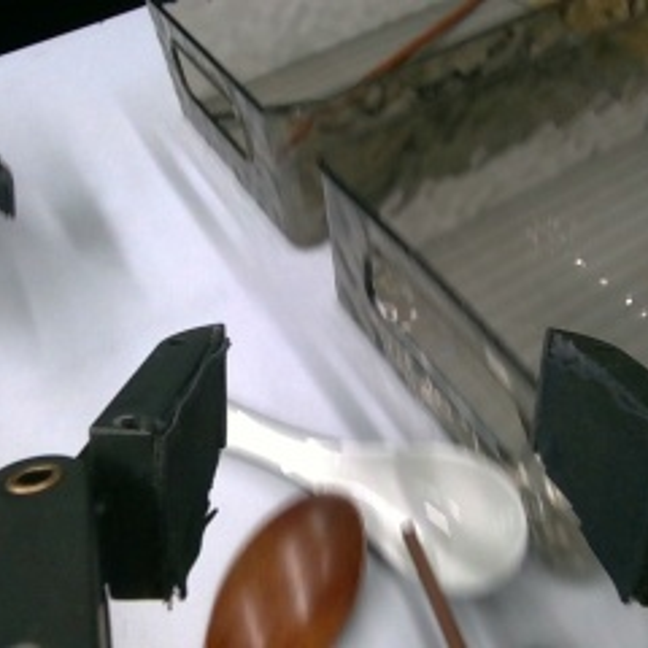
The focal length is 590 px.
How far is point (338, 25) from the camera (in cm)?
38.2
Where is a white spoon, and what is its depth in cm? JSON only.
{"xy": [387, 487], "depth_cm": 19.7}
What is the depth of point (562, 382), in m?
0.093
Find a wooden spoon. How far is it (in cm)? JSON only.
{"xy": [292, 573], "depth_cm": 17.8}
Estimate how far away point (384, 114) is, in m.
0.243
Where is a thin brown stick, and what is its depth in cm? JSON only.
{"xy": [427, 584], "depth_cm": 17.7}
